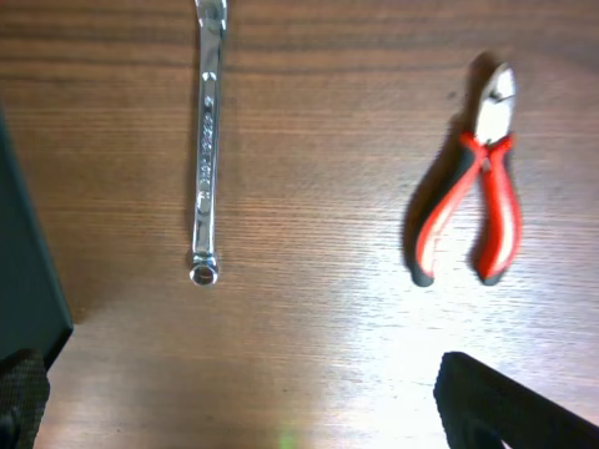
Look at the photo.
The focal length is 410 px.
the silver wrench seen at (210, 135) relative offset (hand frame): left by 1.6 cm, up by 2.8 cm and forward by 12.7 cm
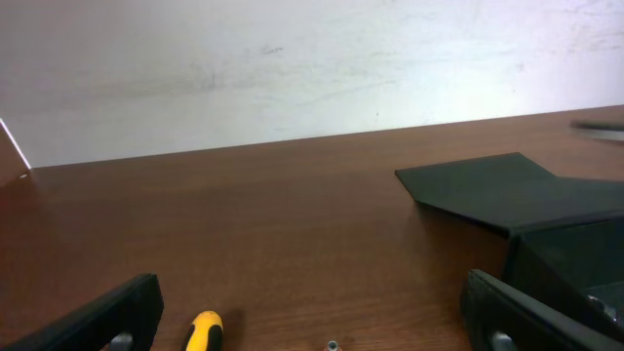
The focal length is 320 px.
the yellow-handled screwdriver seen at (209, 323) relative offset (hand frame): left by 8.2 cm, down by 14.2 cm and forward by 10.2 cm
